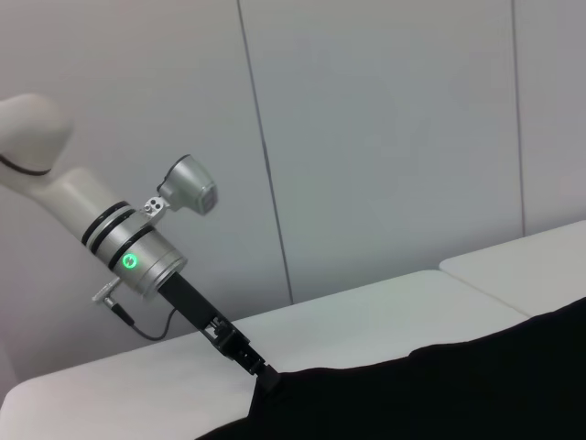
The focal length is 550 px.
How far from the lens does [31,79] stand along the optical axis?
0.715 metres

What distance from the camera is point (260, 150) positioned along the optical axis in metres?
0.804

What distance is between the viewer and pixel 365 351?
63.4cm

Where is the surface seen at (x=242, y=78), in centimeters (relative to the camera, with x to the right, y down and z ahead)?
(-7.8, -19.9, 77.1)

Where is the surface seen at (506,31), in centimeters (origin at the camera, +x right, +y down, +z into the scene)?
(31.0, -28.2, 83.2)

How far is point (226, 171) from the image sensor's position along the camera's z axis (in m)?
0.801

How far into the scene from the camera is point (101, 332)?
0.812 metres

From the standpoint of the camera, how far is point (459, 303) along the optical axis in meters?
0.708

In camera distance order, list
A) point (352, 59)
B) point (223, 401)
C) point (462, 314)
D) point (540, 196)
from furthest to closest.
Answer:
point (540, 196), point (352, 59), point (462, 314), point (223, 401)

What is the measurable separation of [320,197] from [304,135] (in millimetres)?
98

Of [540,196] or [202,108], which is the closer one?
[202,108]

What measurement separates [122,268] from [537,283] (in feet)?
1.694

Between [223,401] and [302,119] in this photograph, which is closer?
[223,401]

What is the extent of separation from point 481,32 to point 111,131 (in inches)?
21.62

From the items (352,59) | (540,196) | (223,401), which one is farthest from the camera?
(540,196)

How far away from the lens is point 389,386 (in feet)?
1.801

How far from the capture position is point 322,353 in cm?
64.7

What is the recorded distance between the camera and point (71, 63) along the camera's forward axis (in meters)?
0.720

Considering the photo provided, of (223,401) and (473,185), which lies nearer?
(223,401)

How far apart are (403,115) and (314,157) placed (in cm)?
14.8

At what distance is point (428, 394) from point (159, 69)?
526 millimetres

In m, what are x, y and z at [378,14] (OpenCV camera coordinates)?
(0.113, -0.292, 0.787)

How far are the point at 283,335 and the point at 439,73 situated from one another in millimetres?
448
